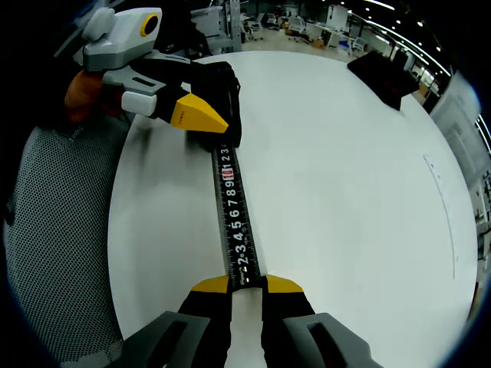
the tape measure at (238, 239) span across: 23mm
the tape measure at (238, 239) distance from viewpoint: 116mm
